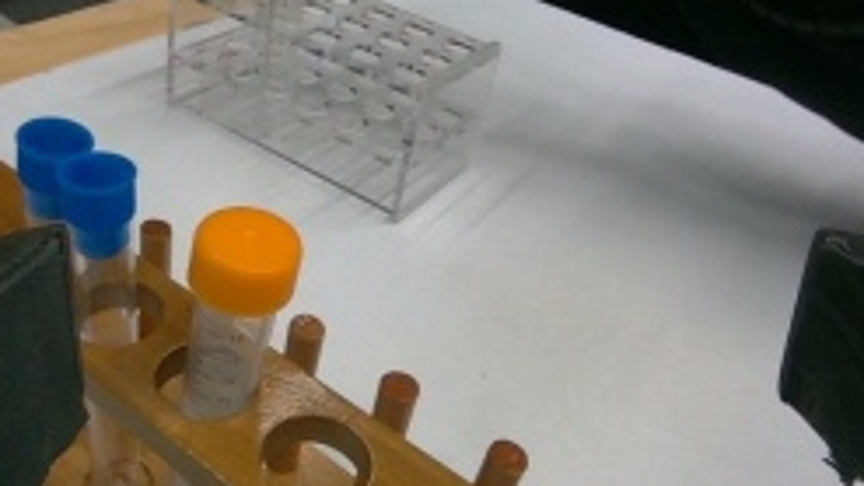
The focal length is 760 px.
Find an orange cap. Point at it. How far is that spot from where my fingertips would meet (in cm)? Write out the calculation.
Where the fingertips would meet: at (425, 282), depth ≈ 11.4 cm
Orange cap: at (250, 246), depth ≈ 14.3 cm
Forward = object depth - fingertip depth = 14.3 - 11.4 = 2.9 cm
Right of the fingertips ≈ -3.0 cm
Down from the fingertips ≈ -0.5 cm
Total distance = sqrt(forward^2 + right^2 + down^2) = sqrt(2.9^2 + (-3.0)^2 + (-0.5)^2) = 4.2 cm
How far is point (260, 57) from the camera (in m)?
0.388
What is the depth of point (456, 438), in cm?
27.3
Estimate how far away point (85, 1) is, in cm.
202.1
